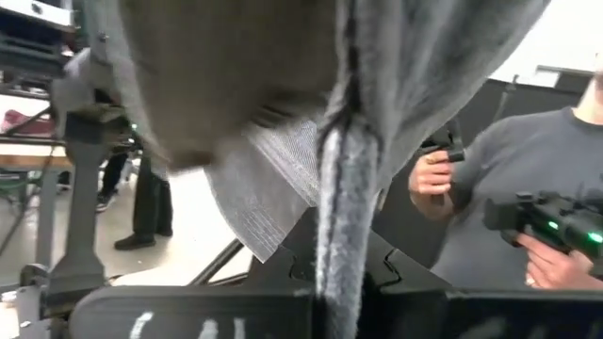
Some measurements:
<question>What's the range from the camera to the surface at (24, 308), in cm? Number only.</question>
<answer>54.0</answer>
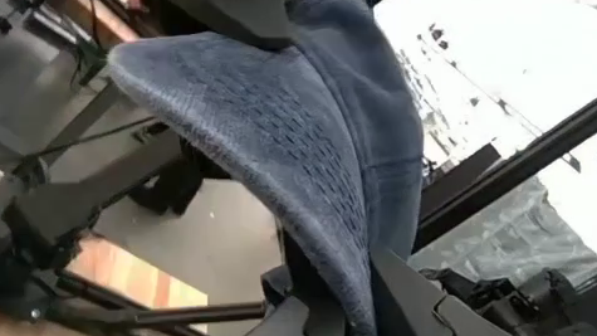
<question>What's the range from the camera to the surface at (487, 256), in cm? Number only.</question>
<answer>211.4</answer>
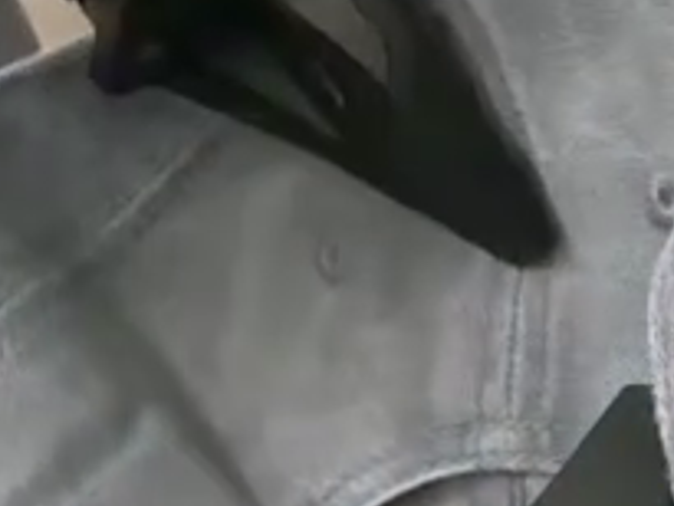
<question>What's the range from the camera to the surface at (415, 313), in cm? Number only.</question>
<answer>18.6</answer>
